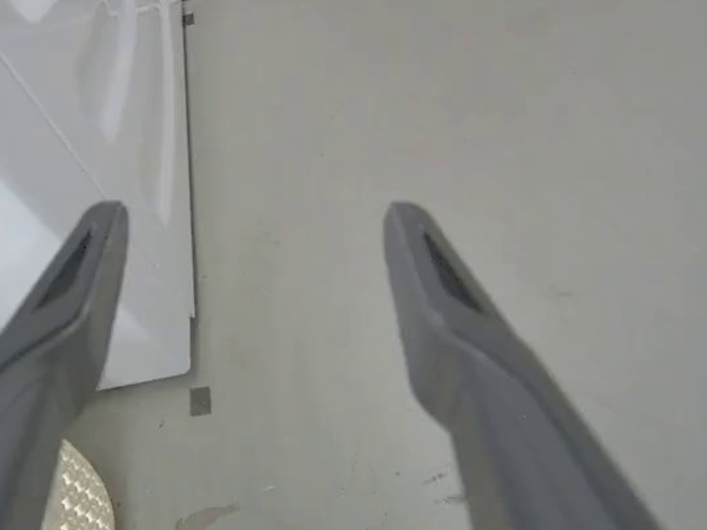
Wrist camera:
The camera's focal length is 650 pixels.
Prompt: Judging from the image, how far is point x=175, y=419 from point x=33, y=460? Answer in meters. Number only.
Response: 0.427

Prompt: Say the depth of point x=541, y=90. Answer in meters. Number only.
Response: 0.577

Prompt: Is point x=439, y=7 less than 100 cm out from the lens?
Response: Yes

